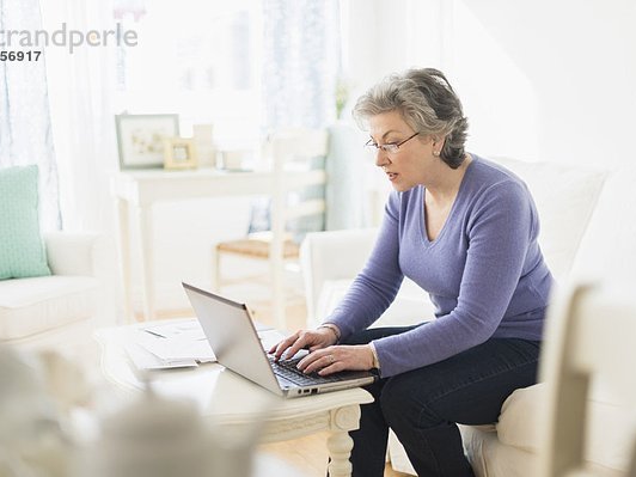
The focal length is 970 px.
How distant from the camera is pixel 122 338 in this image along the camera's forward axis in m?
2.18

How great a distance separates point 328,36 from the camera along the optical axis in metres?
4.90

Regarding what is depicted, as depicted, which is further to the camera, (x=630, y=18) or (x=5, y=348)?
(x=630, y=18)

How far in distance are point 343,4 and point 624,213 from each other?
2.82 m

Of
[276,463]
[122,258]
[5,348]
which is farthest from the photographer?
[122,258]

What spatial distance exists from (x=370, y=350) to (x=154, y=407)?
130 cm

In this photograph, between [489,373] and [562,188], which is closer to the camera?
[489,373]

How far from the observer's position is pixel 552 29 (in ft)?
12.1

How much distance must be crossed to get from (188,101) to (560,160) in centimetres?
191

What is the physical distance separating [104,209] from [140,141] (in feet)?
1.54

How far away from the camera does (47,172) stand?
422cm

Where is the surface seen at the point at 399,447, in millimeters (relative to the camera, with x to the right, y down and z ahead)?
(211, 540, 2505)

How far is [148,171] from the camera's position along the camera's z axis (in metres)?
3.93

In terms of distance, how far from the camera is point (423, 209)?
7.24 ft

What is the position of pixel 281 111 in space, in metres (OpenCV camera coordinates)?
(-0.18, -0.63, 4.86)

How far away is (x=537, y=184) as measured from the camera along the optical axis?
2.61m

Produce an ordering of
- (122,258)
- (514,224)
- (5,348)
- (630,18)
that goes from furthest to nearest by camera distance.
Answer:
(122,258) > (630,18) > (514,224) > (5,348)

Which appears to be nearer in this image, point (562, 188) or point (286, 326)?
point (562, 188)

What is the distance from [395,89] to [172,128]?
222 centimetres

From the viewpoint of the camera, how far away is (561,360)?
2.68ft

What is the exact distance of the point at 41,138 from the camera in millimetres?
4202

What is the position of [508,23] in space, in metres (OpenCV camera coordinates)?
(0.77, -0.87, 3.92)

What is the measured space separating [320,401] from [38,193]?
195 centimetres
